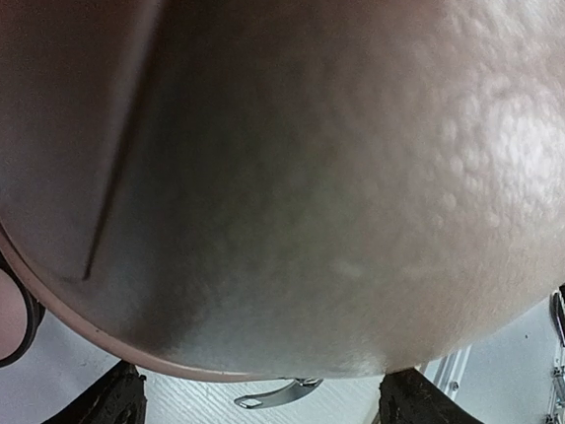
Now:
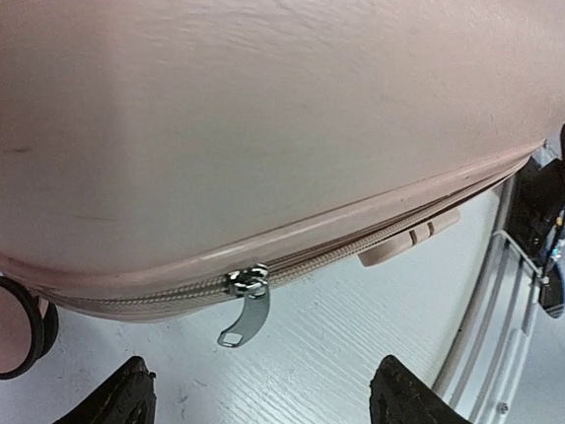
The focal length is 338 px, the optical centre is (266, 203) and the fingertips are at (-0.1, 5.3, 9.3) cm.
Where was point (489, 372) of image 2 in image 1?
[441, 363]
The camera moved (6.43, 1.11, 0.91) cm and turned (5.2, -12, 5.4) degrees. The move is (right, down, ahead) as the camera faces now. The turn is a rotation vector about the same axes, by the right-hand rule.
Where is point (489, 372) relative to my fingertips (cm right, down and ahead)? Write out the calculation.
Same point in image 1: (441, 363)
Lens distortion: too large to triangulate
Estimated depth ~ 23.0 cm
Right of the camera ~ 19.9 cm
Down from the camera ~ 15.1 cm
Offset = (right, down, depth) - fingertips = (19.9, 15.1, 23.0) - (-0.1, 5.3, 9.3) = (20.0, 9.8, 13.7) cm
Between the fingers? no
